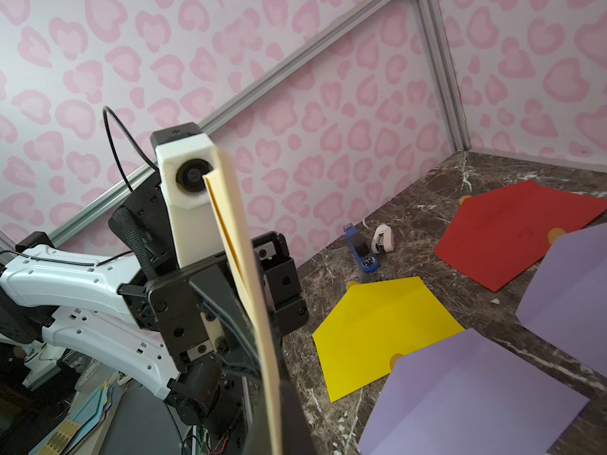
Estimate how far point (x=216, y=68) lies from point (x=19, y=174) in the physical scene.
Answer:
About 45.9 centimetres.
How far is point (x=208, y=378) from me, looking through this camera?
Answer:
About 43.7 centimetres.
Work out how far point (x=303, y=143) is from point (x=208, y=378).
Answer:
About 51.7 centimetres.
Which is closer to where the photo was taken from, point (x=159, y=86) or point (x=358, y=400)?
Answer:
Point (x=358, y=400).
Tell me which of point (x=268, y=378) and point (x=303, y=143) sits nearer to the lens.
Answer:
Point (x=268, y=378).
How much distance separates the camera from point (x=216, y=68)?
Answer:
About 59.3 centimetres.
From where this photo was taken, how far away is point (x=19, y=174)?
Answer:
About 53.8 centimetres.
